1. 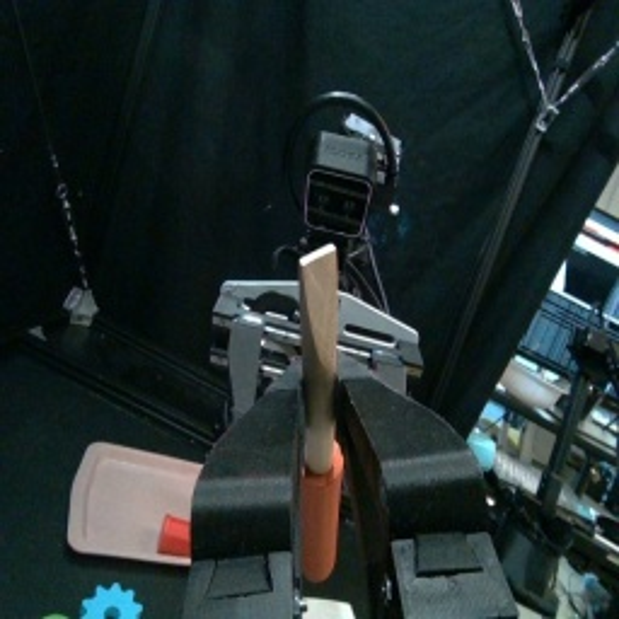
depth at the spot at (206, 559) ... 69 millimeters.
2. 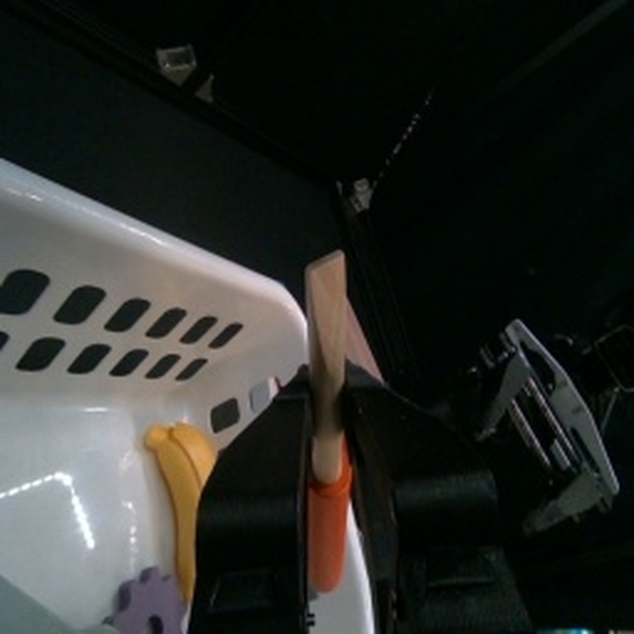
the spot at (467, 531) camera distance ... 71 millimeters.
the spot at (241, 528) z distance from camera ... 70 millimeters.
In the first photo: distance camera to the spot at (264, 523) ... 69 millimeters.
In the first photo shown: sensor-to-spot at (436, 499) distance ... 71 millimeters.
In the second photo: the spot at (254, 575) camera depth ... 69 millimeters.
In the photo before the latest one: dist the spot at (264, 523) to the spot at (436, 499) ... 32 millimeters.
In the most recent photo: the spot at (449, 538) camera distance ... 71 millimeters.
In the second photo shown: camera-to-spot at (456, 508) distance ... 71 millimeters.
